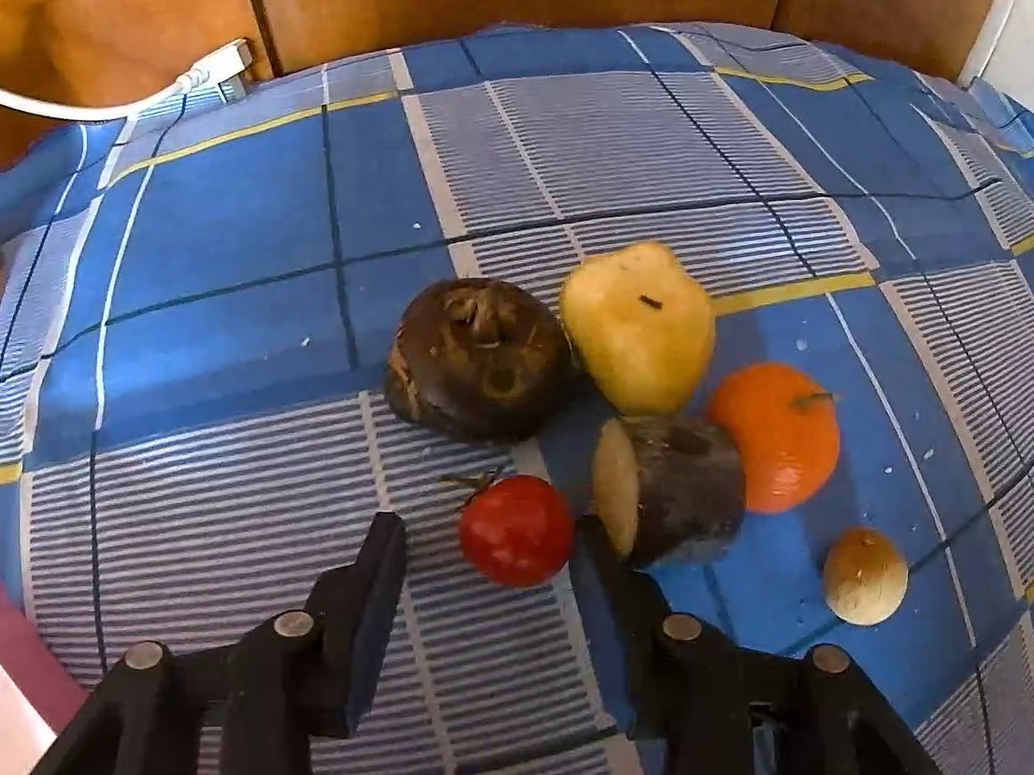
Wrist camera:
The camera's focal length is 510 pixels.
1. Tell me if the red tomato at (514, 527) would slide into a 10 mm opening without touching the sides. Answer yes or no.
no
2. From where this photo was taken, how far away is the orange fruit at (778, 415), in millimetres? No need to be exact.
The orange fruit at (778, 415) lies at roughly 107 mm from the camera.
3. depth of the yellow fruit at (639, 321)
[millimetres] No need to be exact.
The range from the camera to the yellow fruit at (639, 321) is 110 mm.
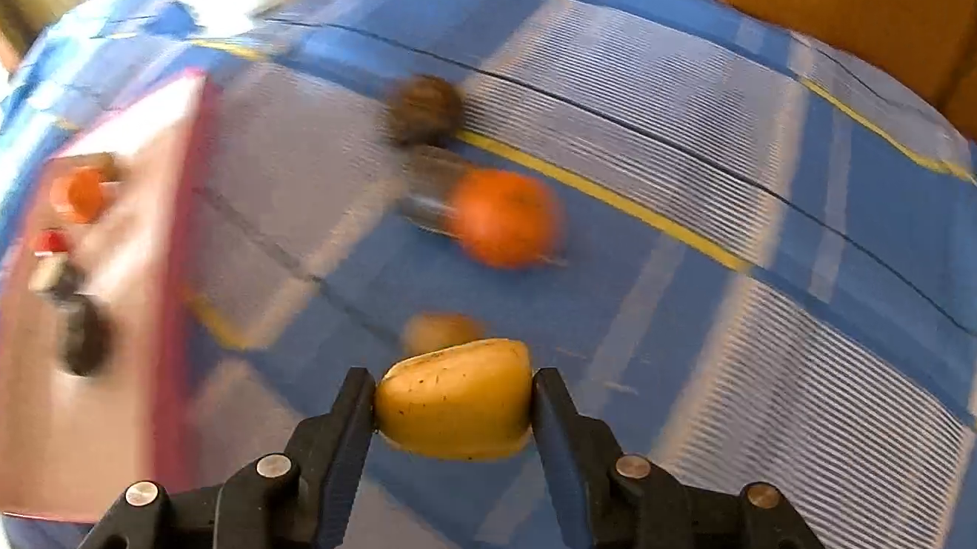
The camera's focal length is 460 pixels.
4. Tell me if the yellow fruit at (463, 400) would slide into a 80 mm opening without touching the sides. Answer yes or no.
yes
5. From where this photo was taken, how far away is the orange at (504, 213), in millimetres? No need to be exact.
The orange at (504, 213) lies at roughly 172 mm from the camera.
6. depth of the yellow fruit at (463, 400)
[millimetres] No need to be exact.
The range from the camera to the yellow fruit at (463, 400) is 102 mm.
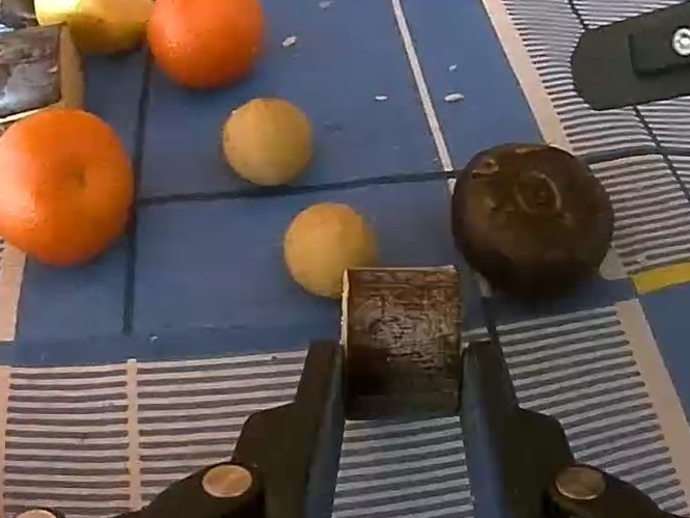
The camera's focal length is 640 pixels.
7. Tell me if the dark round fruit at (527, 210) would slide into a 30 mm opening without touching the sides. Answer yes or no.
no
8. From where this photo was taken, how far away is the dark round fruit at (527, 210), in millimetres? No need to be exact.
The dark round fruit at (527, 210) lies at roughly 160 mm from the camera.
